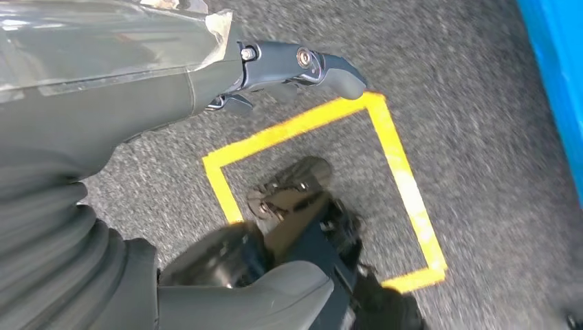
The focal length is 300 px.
Q1. Do you have the grey carpet in sight? True or false?
A1. true

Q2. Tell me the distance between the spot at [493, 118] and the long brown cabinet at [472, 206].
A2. can't see any long brown cabinet

